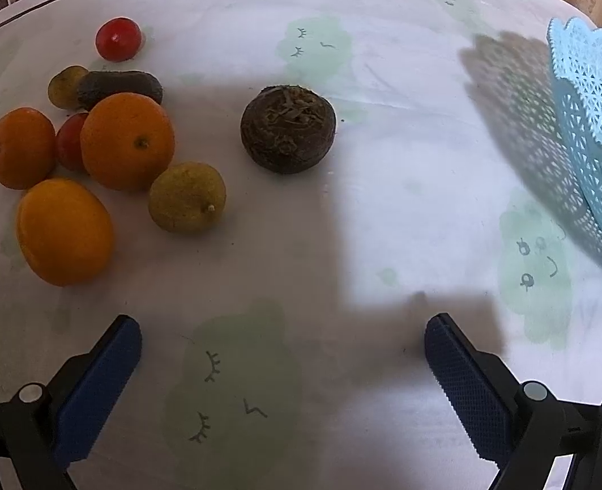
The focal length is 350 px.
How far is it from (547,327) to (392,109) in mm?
125

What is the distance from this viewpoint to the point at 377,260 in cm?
12.6

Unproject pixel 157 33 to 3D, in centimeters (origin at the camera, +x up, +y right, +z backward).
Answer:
(13.9, -9.4, -18.6)

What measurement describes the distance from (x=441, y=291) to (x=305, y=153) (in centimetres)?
7.3

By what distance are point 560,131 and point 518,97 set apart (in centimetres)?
3.5

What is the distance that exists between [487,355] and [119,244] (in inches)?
5.25

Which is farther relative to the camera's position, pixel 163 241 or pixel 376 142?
pixel 376 142

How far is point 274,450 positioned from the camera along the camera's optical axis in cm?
9.8

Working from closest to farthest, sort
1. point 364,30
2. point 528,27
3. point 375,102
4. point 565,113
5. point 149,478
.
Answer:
point 149,478, point 565,113, point 375,102, point 364,30, point 528,27

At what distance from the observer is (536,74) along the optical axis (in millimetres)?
189

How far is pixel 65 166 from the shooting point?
0.127m

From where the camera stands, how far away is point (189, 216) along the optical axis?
0.113 m

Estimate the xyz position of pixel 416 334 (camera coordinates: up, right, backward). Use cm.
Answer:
(-3.2, 4.1, -11.5)

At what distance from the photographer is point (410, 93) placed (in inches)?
6.55

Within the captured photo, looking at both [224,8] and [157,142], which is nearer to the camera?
[157,142]

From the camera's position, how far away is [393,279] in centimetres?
12.3

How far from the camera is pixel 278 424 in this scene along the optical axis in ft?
0.333

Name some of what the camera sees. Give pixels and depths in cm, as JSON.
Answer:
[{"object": "tomato", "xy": [118, 39], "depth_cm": 15.9}, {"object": "yellow-green citrus", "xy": [187, 197], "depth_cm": 11.2}, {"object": "dark round fruit", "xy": [288, 130], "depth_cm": 12.6}]
